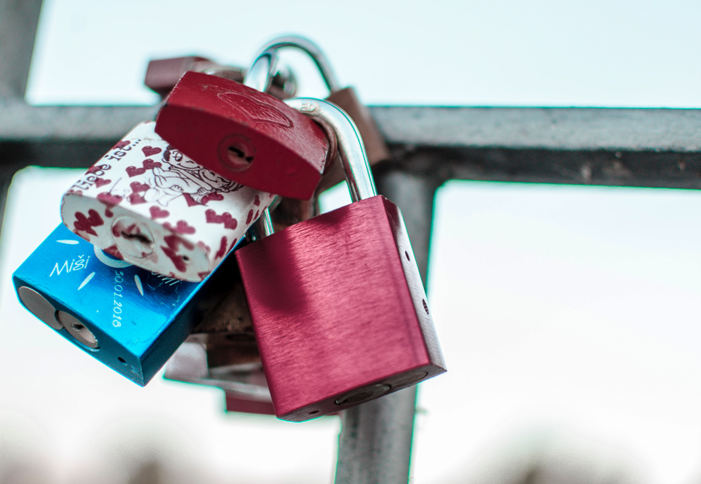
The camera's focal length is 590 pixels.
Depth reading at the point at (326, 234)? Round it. about 0.13 m
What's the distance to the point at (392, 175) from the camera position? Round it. about 0.17 m
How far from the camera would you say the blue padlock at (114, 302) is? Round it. about 0.13 m
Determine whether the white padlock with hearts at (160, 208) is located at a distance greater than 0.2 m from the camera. no
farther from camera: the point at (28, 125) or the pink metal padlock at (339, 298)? the point at (28, 125)
